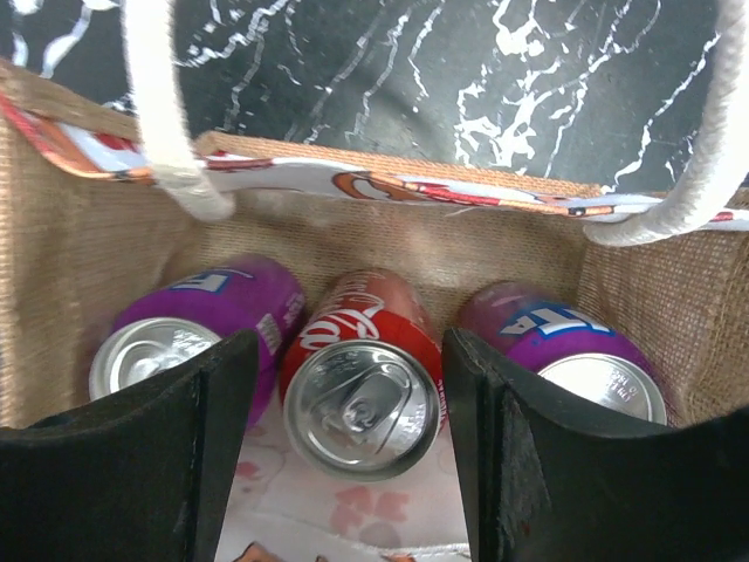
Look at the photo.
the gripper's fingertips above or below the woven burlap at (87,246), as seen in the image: Below.
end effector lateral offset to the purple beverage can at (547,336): 7 cm to the right.
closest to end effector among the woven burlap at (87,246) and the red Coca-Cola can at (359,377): The red Coca-Cola can.
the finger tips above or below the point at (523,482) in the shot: Above.
